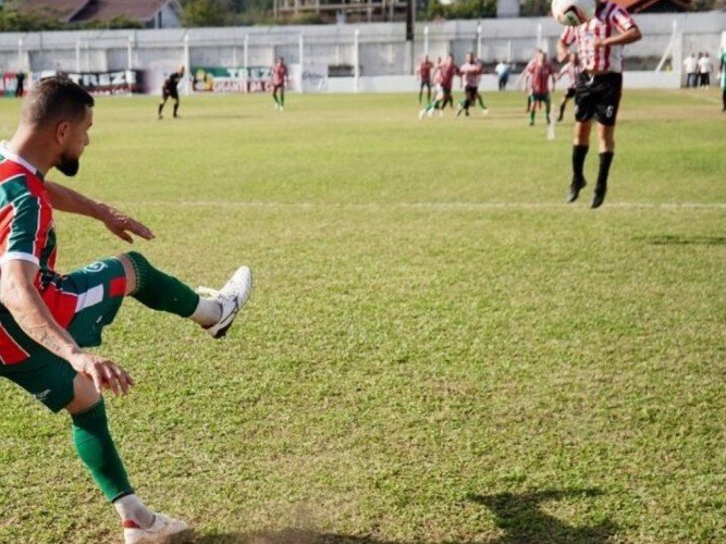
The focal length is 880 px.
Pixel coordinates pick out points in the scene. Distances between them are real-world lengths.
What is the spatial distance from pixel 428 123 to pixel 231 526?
2372cm

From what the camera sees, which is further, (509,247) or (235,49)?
(235,49)

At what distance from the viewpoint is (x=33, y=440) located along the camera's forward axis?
4.14 metres

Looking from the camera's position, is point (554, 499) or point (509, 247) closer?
point (554, 499)

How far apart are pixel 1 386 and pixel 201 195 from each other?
7.42 m

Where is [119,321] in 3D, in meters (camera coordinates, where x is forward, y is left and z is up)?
(6.13, 1.69, -0.34)

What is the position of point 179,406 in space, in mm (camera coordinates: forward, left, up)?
(4514, 940, -687)

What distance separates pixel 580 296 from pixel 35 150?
15.0 feet

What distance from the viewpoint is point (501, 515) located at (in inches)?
133

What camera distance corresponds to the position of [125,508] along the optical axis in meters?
3.18

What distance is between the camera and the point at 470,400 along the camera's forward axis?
455 cm

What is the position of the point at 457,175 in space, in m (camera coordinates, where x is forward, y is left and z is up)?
(13.84, -1.49, 1.52)

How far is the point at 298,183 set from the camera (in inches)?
518

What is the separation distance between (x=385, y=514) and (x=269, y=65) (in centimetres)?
5835

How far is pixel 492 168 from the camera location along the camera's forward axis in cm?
1470

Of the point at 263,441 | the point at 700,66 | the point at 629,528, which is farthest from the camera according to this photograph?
the point at 700,66

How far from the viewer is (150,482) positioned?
3.70 metres

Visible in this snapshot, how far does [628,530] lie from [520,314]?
2.93m

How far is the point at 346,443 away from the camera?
4.07m

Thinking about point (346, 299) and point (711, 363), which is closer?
point (711, 363)

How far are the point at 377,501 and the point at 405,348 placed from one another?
1974 mm

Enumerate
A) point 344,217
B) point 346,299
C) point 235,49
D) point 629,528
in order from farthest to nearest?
point 235,49 → point 344,217 → point 346,299 → point 629,528

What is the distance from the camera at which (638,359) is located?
515cm
